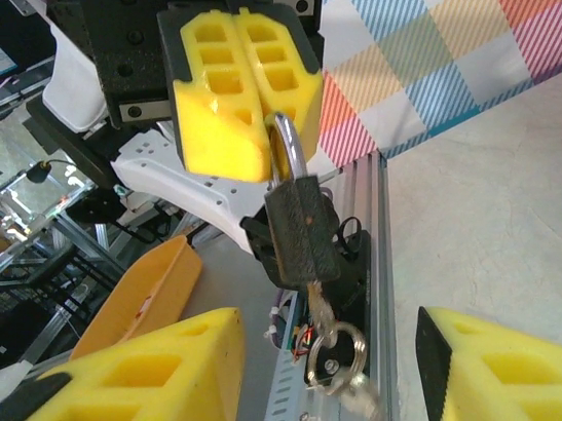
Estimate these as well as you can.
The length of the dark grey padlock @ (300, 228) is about 2.8 centimeters.
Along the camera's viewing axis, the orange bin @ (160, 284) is 62.8 centimeters out.
